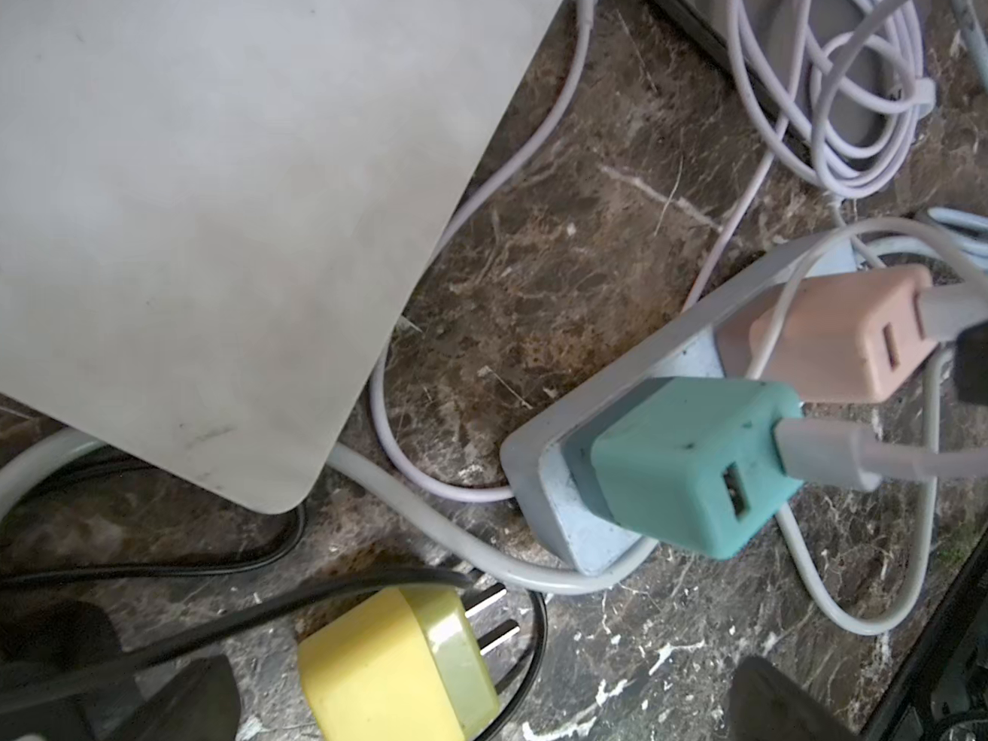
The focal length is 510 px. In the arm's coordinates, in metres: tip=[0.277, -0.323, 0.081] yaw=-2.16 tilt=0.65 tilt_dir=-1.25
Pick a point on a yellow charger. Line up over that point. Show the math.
Yellow charger: pixel (401, 695)
Going straight down, the gripper lands at: (404, 601)
Offset right in the picture ≈ -0.003 m
Offset up in the picture ≈ -0.021 m
Picture right, in the arm's axes = (cos(yaw), sin(yaw)) = (cos(-2.16), sin(-2.16)) = (-0.556, -0.831)
Picture up, in the arm's axes = (-sin(yaw), cos(yaw)) = (0.831, -0.556)
Move = offset right · picture right + offset up · picture up = -0.003 · (-0.556, -0.831) + (-0.021) · (0.831, -0.556) = (-0.016, 0.014) m
Target = tip + move = (0.277, -0.323) + (-0.016, 0.014) = (0.261, -0.309) m
Distance to move = √((-0.016)² + 0.014²) = 0.021 m
Lined up before moving (within 0.02 m)? 0.021 ≥ 0.02, so no
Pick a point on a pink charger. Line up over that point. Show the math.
Pink charger: pixel (852, 347)
Going straight down, the gripper lands at: (404, 601)
Offset right in the picture ≈ 0.109 m
Offset up in the picture ≈ 0.064 m
Picture right, in the arm's axes = (cos(yaw), sin(yaw)) = (cos(-2.16), sin(-2.16)) = (-0.556, -0.831)
Picture up, in the arm's axes = (-sin(yaw), cos(yaw)) = (0.831, -0.556)
Move = offset right · picture right + offset up · picture up = 0.109 · (-0.556, -0.831) + 0.064 · (0.831, -0.556) = (-0.007, -0.126) m
Target = tip + move = (0.277, -0.323) + (-0.007, -0.126) = (0.270, -0.449) m
Distance to move = √((-0.007)² + (-0.126)²) = 0.126 m
Lined up before moving (within 0.02 m)? 0.126 ≥ 0.02, so no
